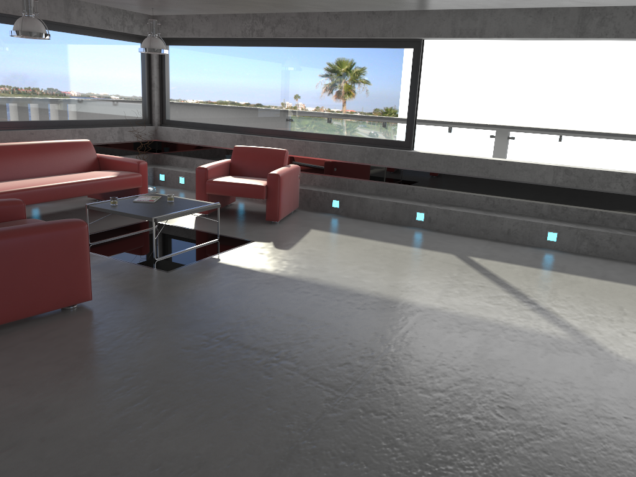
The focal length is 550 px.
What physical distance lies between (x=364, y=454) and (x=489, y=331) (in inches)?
74.3

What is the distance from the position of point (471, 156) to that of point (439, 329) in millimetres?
3870

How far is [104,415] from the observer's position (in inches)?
112

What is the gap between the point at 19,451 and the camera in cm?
253

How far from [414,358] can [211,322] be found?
1.48 m

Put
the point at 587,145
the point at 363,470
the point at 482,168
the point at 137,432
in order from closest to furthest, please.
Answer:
the point at 363,470, the point at 137,432, the point at 482,168, the point at 587,145

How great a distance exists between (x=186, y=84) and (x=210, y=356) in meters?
7.05

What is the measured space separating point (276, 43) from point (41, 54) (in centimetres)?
337

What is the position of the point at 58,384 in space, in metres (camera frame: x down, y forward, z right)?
(0.82, 3.10, -1.46)

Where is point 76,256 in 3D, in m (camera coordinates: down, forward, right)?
(0.13, 4.03, -1.77)

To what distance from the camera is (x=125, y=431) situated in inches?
107

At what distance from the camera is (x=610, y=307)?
4815 mm

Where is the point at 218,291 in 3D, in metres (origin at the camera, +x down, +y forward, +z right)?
(0.45, 4.67, -0.84)

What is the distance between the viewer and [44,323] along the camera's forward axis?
12.7ft

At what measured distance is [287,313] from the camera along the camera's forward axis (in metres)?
4.29

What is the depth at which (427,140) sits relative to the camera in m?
10.0

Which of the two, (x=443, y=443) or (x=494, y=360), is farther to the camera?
(x=494, y=360)

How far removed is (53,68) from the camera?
26.2 ft

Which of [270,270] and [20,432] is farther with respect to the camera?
[270,270]

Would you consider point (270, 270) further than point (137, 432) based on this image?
Yes

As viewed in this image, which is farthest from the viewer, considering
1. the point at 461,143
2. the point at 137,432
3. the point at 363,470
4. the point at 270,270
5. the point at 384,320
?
the point at 461,143

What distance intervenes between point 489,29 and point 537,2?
5.05ft

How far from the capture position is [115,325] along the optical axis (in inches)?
154
